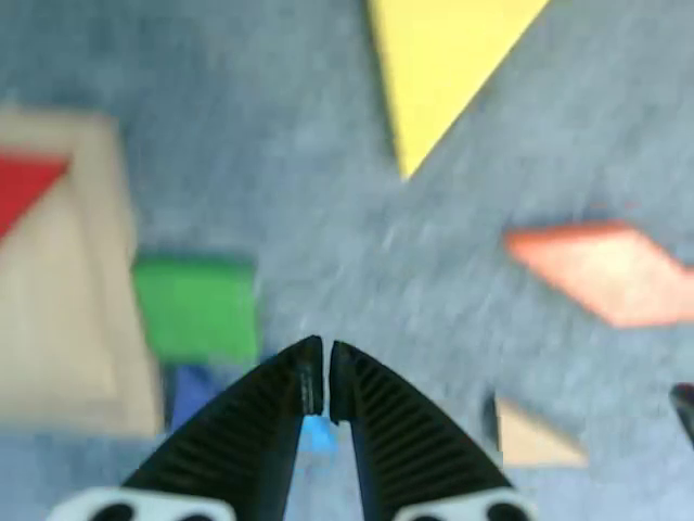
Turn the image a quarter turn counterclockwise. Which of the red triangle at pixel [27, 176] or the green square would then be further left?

the red triangle

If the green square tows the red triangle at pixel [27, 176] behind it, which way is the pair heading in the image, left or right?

right

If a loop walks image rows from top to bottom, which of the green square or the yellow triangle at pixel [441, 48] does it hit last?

the green square

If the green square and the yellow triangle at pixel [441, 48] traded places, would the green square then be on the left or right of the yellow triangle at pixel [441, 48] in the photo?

right

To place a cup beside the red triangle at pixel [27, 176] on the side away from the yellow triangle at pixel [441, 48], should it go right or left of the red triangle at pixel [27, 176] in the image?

left

